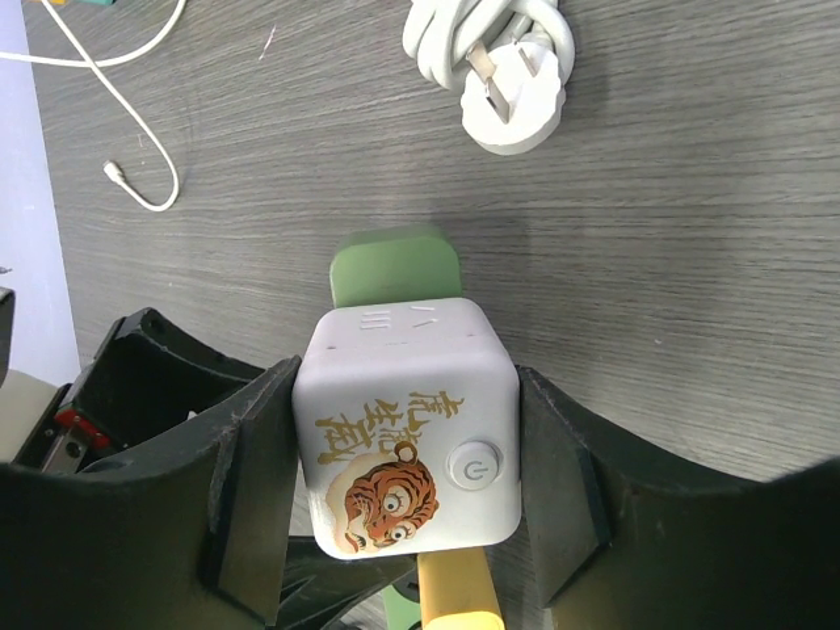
Scanning the photo from top to bottom, which of the white adapter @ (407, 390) or the yellow block @ (460, 600) would you reach last? -> the yellow block
If the photo were a map with north at the top, would the yellow block @ (460, 600) be north of the white adapter? -> no
